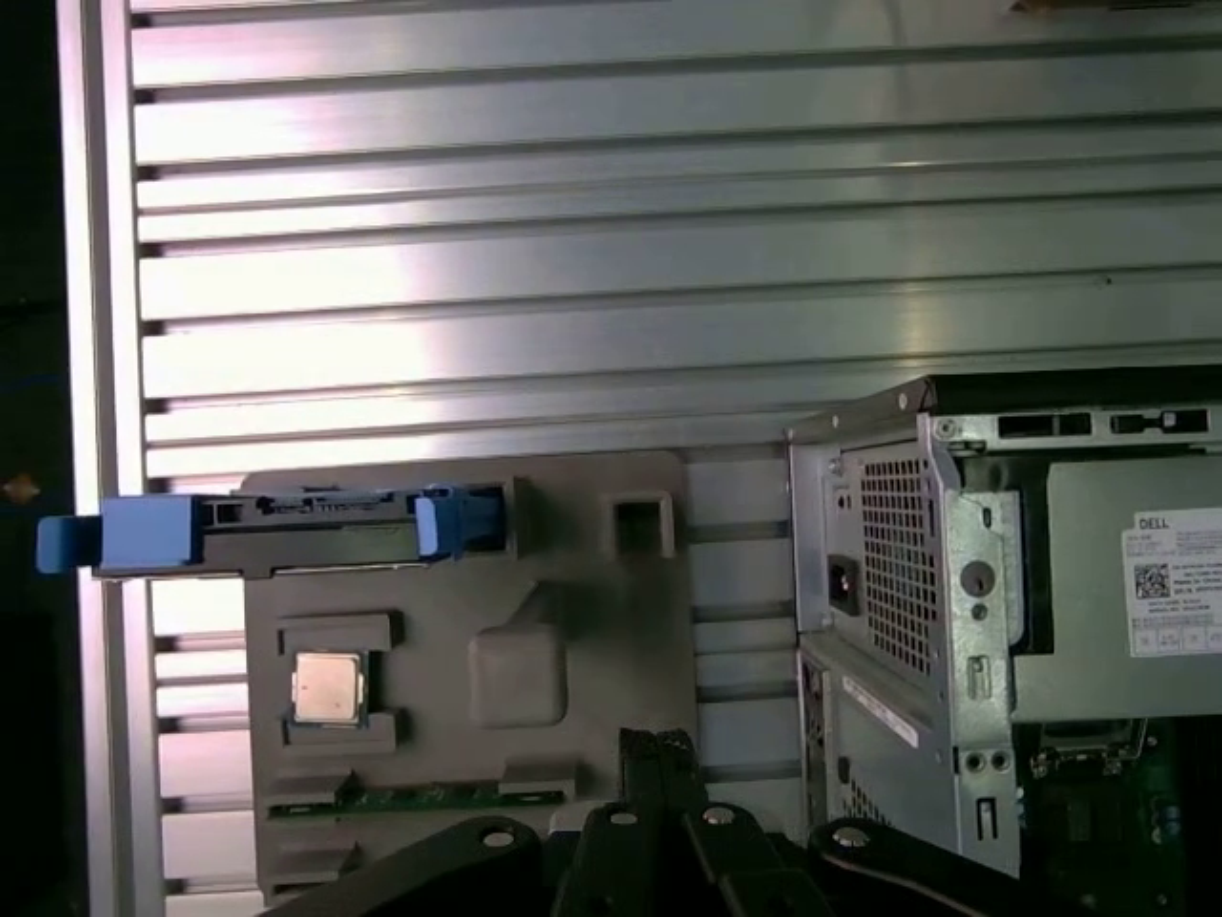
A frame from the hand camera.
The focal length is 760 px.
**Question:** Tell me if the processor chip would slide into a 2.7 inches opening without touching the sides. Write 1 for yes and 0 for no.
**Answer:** 1

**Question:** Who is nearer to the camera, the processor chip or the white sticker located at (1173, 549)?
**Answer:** The white sticker.

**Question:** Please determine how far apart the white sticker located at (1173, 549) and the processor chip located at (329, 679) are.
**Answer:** 13.2 inches.

